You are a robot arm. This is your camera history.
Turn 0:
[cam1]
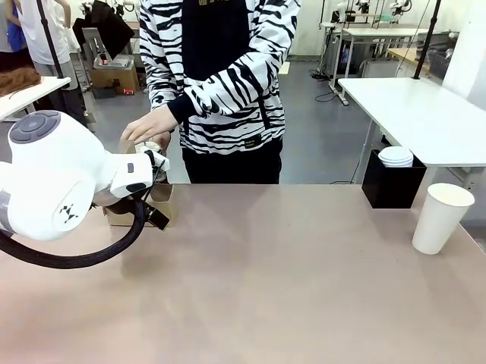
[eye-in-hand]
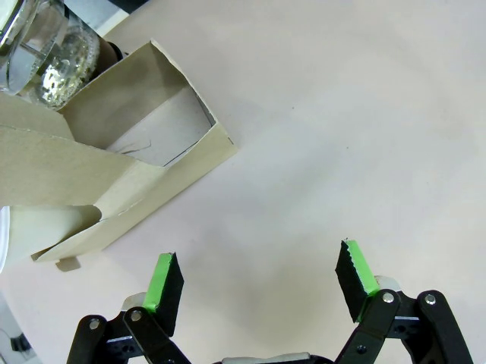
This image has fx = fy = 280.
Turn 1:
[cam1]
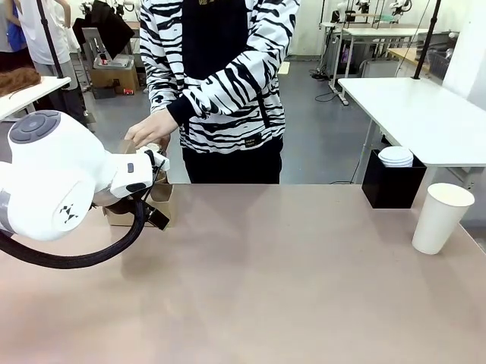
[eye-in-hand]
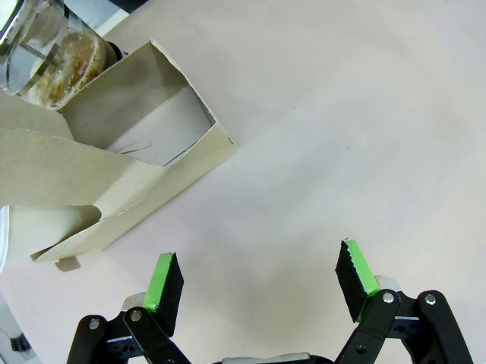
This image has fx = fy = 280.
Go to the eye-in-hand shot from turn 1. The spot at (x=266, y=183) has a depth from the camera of two hundred thirty-eight millimetres.
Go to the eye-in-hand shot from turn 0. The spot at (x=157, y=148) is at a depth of two hundred fifty-four millimetres.
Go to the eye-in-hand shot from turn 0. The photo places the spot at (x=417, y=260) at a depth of two hundred fourteen millimetres.
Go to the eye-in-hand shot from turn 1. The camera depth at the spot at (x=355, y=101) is two hundred thirty millimetres.
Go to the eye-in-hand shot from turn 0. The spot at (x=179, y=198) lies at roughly two hundred forty-eight millimetres from the camera.
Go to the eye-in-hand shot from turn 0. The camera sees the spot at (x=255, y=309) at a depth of two hundred thirty-three millimetres.
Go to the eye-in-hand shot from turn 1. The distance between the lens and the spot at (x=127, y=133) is two hundred fifty-nine millimetres.
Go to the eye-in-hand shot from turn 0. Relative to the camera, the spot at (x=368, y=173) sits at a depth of two hundred twenty-five millimetres.
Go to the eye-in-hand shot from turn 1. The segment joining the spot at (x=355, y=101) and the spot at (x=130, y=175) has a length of one hundred ninety-eight millimetres.
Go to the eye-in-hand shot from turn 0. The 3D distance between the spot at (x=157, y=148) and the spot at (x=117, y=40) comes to one hundred fifty-one millimetres.
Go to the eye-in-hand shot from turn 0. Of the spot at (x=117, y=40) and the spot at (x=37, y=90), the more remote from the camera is the spot at (x=117, y=40).
